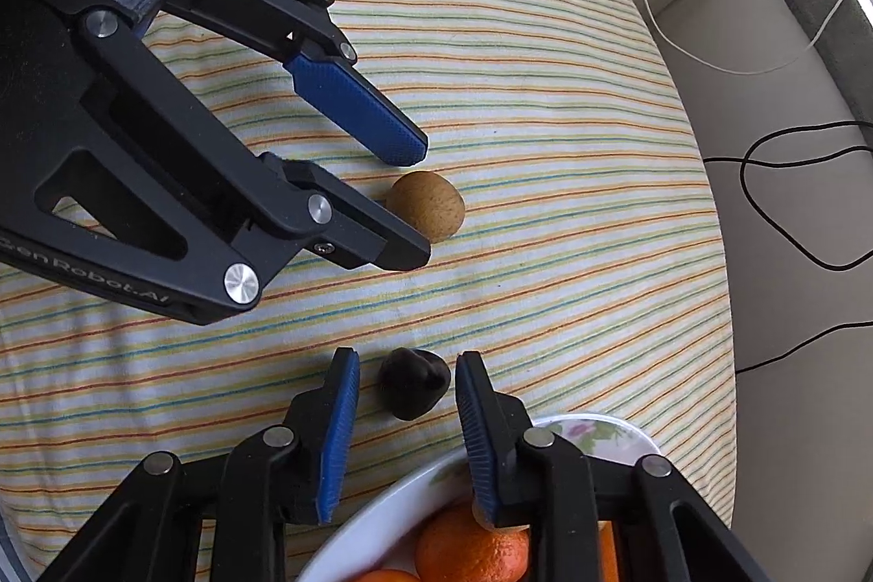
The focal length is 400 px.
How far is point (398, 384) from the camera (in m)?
0.119
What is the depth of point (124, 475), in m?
0.098
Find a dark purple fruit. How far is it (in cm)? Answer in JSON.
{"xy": [415, 376], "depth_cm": 11.8}
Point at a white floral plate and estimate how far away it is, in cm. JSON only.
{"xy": [400, 511], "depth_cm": 9.9}
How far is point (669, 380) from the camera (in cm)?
17.2
